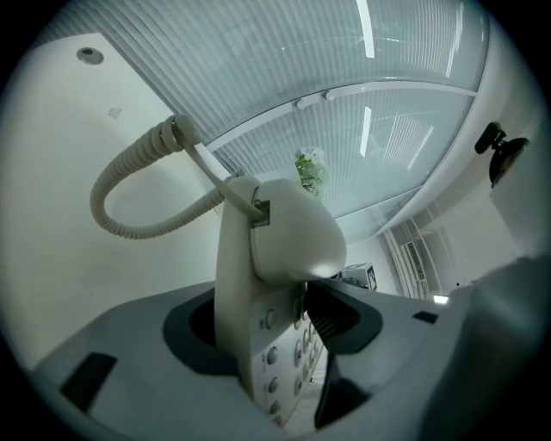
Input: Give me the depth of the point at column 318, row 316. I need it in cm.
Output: 7.3 cm.
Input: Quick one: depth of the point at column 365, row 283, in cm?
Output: 20.1 cm.
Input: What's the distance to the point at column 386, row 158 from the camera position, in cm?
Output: 60.1 cm.
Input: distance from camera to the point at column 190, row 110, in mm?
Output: 261 mm.
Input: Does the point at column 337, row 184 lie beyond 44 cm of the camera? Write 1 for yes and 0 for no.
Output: 1
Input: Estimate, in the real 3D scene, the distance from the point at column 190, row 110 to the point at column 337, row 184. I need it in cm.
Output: 79.7 cm.
